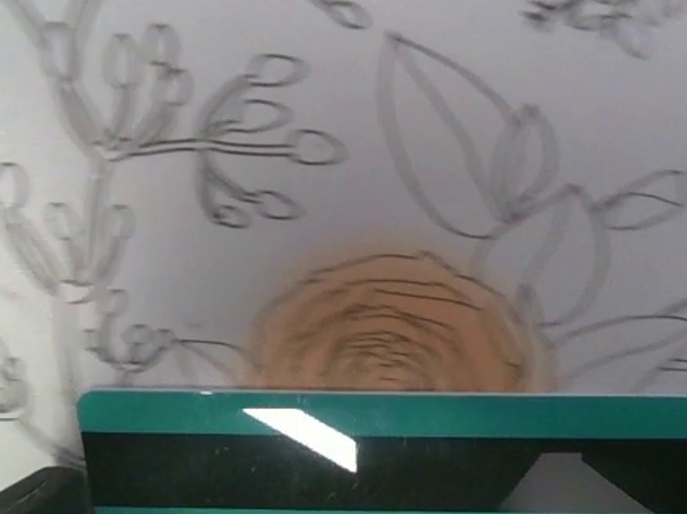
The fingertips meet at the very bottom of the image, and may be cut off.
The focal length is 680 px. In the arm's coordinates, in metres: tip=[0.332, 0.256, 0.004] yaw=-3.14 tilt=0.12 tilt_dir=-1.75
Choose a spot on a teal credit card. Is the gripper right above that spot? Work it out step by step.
Teal credit card: at (335, 513)
Spot straight below the gripper: (400, 500)
Gap right in the picture ≈ -0.009 m
Gap up in the picture ≈ 0.000 m
Picture right, in the arm's axes = (cos(yaw), sin(yaw)) = (cos(-3.14), sin(-3.14)) = (-1.000, -0.002)
Picture up, in the arm's axes = (-sin(yaw), cos(yaw)) = (0.002, -1.000)
Move = gap right * picture right + gap up * picture up = -0.009 * (-1.000, -0.002) + 0.000 * (0.002, -1.000) = (0.009, 0.000) m
Goal = tip + move = (0.332, 0.256) + (0.009, 0.000) = (0.341, 0.256) m
Distance to move = sqrt(0.009^2 + 0.000^2) = 0.009 m
Lined up (within 0.02 m)? 0.009 < 0.02, so yes
